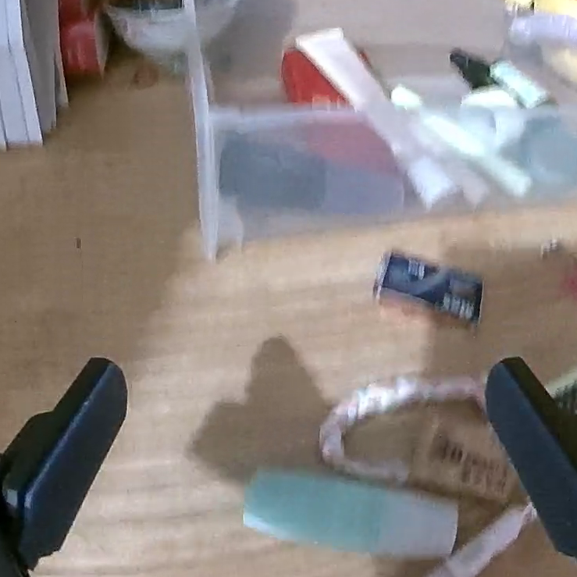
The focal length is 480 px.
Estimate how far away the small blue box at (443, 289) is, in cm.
22.0
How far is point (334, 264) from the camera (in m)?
0.22
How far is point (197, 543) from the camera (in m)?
0.14
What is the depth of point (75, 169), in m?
0.25
